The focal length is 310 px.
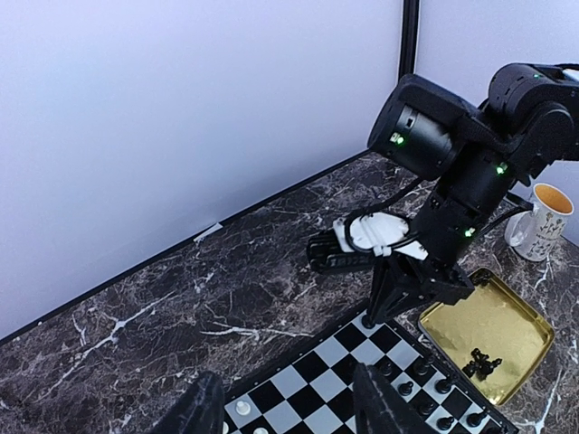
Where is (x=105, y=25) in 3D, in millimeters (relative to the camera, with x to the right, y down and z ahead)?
(-225, -245, 298)

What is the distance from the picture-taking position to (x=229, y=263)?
1.615ft

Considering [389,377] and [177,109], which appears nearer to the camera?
[389,377]

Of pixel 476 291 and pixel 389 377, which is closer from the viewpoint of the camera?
pixel 389 377

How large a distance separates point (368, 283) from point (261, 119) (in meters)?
0.33

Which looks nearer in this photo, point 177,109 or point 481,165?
point 481,165

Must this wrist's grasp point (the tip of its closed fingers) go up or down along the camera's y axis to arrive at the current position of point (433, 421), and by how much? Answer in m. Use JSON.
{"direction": "down", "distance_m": 0.173}

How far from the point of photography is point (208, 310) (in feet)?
1.39

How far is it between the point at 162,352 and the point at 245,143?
370 millimetres

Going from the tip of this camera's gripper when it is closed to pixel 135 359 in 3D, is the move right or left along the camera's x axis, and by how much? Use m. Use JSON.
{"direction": "left", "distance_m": 0.203}

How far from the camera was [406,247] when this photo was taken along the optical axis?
235mm

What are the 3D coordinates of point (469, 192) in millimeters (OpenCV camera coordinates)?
(146, -20, 210)

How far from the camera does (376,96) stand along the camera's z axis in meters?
0.70

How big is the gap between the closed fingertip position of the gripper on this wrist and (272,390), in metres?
0.27

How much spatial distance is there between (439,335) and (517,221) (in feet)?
0.79

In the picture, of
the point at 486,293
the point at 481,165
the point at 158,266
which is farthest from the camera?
the point at 158,266

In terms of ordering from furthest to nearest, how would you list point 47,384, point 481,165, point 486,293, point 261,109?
point 261,109 > point 486,293 > point 47,384 > point 481,165

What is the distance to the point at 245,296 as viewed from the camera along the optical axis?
1.450 feet

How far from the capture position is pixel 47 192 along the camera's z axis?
35.4 cm

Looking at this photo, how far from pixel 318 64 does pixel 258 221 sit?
1.066 feet

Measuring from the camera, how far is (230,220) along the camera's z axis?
1.949 feet

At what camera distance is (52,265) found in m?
0.40

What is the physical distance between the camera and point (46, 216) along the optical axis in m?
0.37

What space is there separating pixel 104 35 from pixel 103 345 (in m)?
0.43

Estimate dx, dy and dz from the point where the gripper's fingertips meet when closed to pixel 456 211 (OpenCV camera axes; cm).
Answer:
(13.6, -6.0, 12.8)

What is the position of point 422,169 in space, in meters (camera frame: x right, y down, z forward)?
(0.106, -0.037, 0.216)

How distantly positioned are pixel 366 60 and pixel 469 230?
54.3 cm
